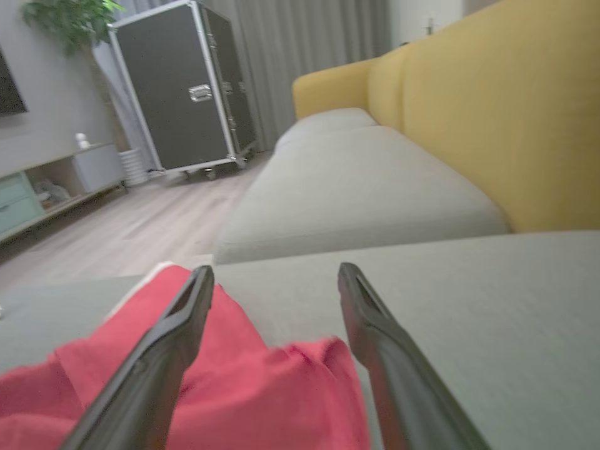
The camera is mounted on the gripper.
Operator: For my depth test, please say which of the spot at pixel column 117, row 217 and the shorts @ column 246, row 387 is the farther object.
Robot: the spot at pixel column 117, row 217
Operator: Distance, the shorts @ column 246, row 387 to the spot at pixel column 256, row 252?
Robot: 1.4 ft
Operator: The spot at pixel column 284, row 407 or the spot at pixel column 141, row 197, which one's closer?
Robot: the spot at pixel column 284, row 407
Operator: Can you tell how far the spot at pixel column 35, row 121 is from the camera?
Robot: 7.7 ft
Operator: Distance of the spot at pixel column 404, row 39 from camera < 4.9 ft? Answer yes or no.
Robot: no
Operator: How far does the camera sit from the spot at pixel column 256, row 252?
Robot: 1.9 ft
